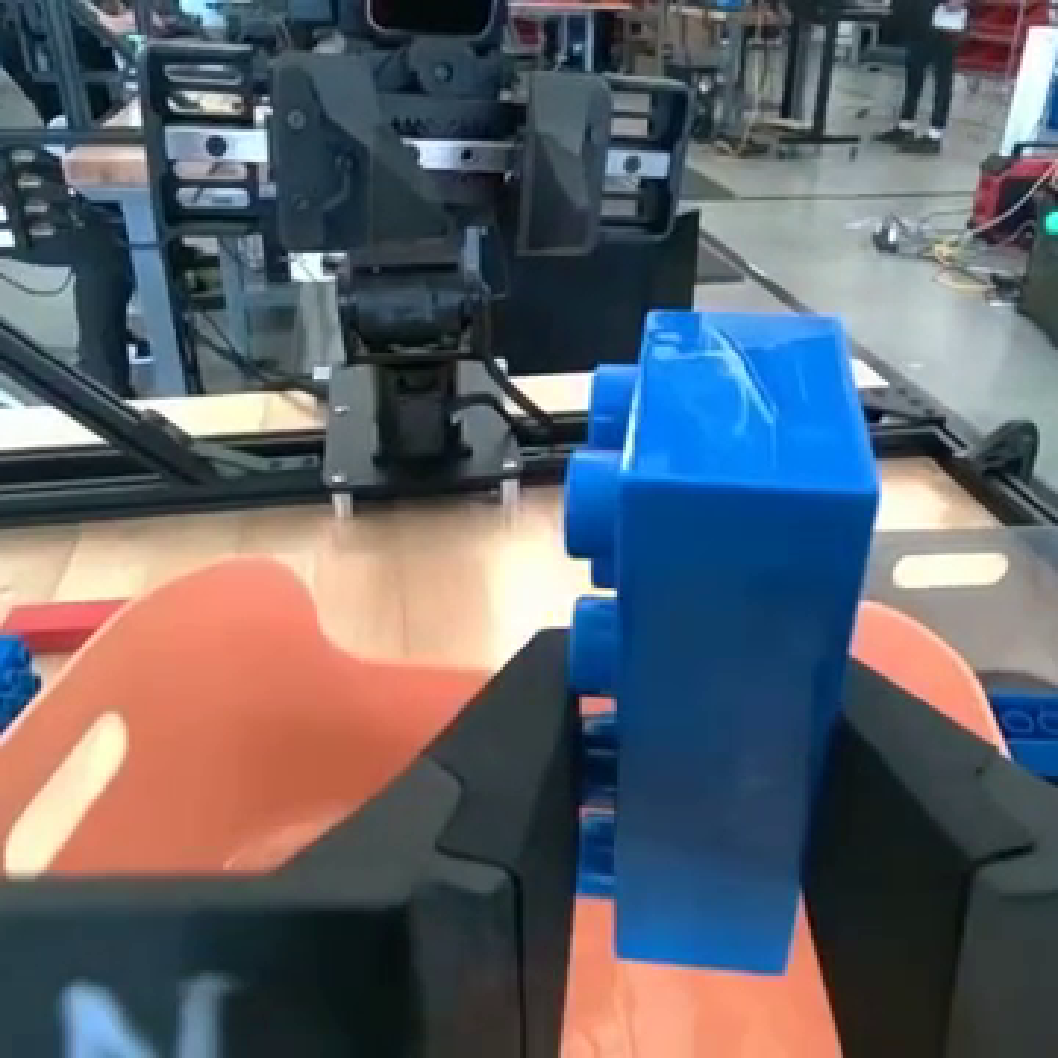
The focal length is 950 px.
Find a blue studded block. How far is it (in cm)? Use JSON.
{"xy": [721, 474], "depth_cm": 7.4}
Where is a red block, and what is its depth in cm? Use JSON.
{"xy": [54, 627], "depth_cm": 46.2}
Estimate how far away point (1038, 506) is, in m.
0.59
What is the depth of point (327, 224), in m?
0.31
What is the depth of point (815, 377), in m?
0.09
